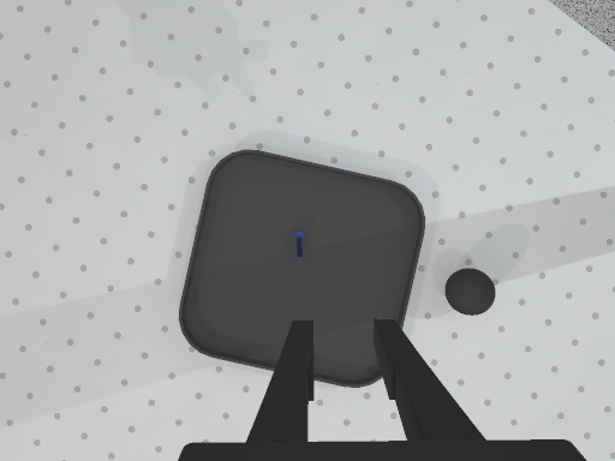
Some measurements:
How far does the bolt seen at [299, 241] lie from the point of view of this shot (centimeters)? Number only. 36.5
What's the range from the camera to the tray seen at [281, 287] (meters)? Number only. 0.373
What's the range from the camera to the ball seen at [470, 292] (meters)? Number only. 0.336
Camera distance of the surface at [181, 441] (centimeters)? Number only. 37.8
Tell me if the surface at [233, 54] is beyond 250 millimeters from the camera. Yes.
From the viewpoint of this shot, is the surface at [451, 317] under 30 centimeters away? No.
